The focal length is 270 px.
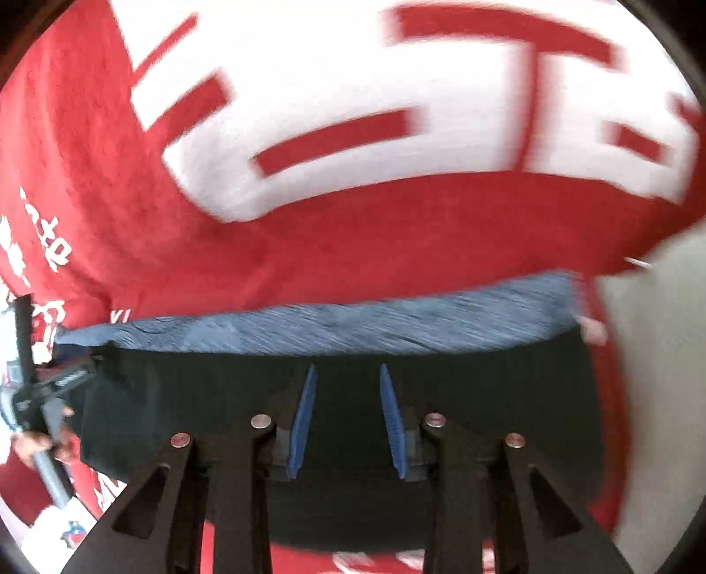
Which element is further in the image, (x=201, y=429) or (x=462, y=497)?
(x=201, y=429)

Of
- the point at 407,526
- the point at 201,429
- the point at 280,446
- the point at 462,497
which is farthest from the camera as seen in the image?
the point at 201,429

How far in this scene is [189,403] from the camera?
0.660 ft

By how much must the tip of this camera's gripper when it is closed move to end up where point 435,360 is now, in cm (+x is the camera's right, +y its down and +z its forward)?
(5.9, 0.3, 4.5)

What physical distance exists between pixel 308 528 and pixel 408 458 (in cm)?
14.0

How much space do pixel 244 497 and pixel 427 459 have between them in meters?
0.051

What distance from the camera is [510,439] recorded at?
0.065 m

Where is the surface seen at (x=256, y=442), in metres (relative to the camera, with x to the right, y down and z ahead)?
(-0.027, 0.042, 0.071)

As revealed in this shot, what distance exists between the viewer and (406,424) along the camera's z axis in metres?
0.079

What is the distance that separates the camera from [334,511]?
14.3 centimetres

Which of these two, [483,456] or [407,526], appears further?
[407,526]

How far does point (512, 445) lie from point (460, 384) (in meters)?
0.104

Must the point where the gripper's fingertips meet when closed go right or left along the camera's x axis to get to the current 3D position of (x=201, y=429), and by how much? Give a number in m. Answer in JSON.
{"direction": "left", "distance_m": 0.122}

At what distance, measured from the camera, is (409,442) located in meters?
0.072

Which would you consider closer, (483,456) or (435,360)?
(483,456)

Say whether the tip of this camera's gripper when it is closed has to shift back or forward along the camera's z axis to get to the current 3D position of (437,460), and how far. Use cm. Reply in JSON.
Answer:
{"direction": "back", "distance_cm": 6.4}

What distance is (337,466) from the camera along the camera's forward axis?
6.19 inches

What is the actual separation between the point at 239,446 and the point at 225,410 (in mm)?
147

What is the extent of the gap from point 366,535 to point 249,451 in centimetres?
13.5

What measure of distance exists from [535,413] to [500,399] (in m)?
0.031

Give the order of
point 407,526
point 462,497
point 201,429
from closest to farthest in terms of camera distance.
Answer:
point 462,497, point 407,526, point 201,429

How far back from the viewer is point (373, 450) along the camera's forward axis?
0.157 meters

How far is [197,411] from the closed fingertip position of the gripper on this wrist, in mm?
156

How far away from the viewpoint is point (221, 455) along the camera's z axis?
6.2 centimetres

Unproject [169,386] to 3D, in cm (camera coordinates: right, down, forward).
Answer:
(-17.0, 8.2, 21.4)

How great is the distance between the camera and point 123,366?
0.241 metres

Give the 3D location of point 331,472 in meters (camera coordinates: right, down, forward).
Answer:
(-0.010, 0.114, 0.156)
